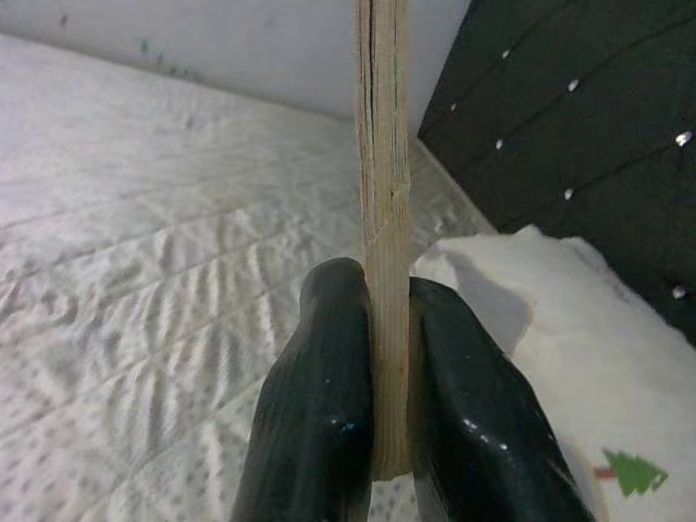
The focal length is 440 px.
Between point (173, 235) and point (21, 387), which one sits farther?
point (173, 235)

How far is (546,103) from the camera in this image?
3.152 ft

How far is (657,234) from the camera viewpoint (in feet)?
2.364

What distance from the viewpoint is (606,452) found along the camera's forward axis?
42.9 cm

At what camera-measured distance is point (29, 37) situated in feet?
3.620

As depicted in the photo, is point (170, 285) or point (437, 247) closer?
point (170, 285)

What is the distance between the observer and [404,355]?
3.03 inches

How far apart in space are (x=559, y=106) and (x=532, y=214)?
0.232 meters

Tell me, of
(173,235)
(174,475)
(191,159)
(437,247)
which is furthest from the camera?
(191,159)

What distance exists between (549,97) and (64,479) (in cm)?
103.7

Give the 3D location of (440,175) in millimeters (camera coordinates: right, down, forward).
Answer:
(247, -241, 1255)

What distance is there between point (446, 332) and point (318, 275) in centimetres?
2.9

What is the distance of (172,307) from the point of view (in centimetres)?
55.3

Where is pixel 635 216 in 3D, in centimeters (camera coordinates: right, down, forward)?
(48.3, -7.6, 75.8)

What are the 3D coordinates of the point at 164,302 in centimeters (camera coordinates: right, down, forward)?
(-23.6, 5.2, 55.3)

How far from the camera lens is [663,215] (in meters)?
0.715

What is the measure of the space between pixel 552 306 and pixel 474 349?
551mm

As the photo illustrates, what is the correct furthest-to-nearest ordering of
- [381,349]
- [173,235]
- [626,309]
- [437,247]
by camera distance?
1. [437,247]
2. [173,235]
3. [626,309]
4. [381,349]

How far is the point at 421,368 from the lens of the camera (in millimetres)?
71

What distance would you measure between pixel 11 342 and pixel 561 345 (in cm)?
59.4

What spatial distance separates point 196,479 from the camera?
399mm

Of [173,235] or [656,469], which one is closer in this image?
[656,469]

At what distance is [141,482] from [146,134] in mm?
717
